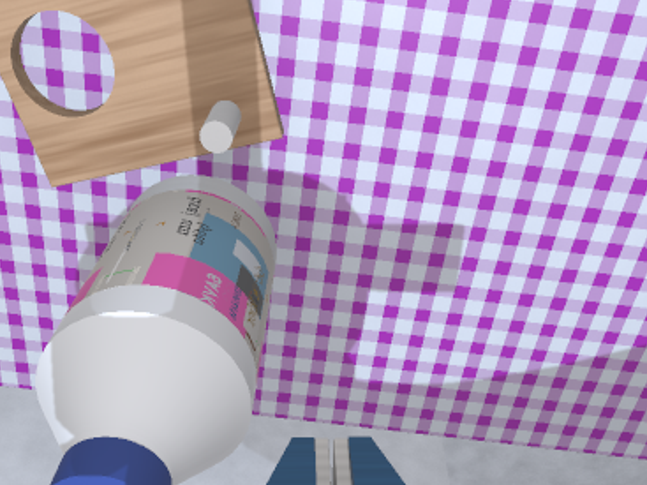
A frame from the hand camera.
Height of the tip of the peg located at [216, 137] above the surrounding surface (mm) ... 24
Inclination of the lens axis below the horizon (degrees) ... 62
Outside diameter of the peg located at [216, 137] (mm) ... 11
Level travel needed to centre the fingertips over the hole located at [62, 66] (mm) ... 103
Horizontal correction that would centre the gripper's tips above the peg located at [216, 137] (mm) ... 42
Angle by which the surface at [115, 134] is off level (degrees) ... 0
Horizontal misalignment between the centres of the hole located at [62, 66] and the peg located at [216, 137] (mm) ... 60
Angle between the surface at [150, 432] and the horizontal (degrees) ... 55
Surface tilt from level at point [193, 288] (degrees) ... 90
